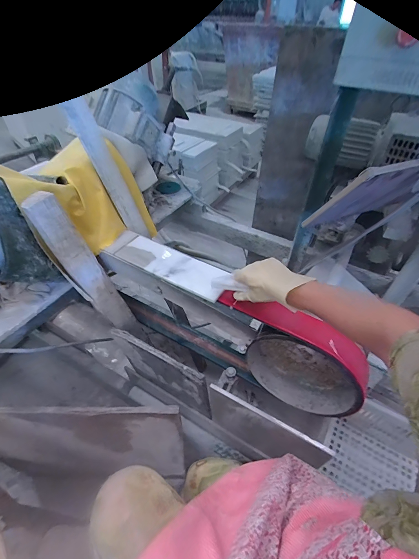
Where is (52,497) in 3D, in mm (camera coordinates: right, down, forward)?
(-584, 811, 1056)

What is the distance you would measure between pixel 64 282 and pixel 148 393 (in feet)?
1.854

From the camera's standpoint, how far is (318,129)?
0.971 m

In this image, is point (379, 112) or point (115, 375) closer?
point (379, 112)

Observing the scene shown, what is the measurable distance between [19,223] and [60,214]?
87mm

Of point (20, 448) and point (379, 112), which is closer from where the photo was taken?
point (20, 448)

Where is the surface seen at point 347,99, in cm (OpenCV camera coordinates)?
(33.7, -43.8, 69.1)

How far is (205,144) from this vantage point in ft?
5.906

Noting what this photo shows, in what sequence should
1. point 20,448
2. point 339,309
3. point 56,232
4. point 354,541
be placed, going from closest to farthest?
point 354,541
point 339,309
point 56,232
point 20,448

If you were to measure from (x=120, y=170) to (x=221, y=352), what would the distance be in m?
0.596

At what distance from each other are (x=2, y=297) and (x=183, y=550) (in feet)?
2.064

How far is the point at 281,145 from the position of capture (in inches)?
47.07

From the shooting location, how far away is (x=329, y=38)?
866 mm

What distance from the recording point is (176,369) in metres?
0.723

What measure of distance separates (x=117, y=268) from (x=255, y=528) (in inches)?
24.56

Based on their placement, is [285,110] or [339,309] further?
[285,110]

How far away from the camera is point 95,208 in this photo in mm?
747

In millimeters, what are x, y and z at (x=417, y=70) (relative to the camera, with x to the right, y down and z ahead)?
(353, -356, 482)

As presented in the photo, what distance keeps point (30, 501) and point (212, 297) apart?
107.1 cm

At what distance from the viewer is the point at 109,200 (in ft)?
2.505

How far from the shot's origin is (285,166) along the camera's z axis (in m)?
1.259

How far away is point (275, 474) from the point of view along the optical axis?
0.482 meters

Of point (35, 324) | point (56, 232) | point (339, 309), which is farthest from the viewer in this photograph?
point (35, 324)
